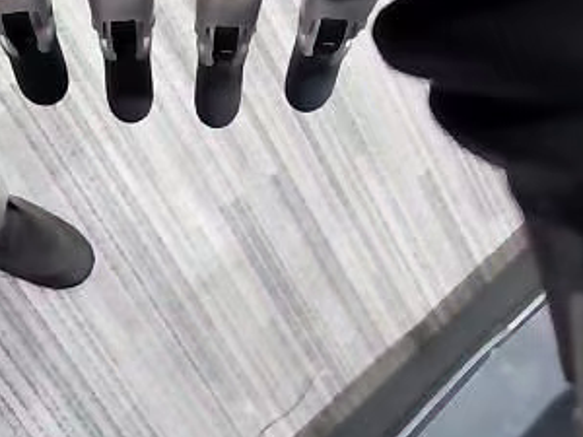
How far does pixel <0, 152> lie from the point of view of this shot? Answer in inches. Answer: 20.1 in
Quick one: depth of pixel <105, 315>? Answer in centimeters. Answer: 55.1 cm
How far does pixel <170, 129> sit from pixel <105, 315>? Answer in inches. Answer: 7.9 in
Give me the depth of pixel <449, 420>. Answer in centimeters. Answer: 60.7 cm
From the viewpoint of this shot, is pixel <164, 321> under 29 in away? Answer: Yes
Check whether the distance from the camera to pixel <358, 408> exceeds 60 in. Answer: No
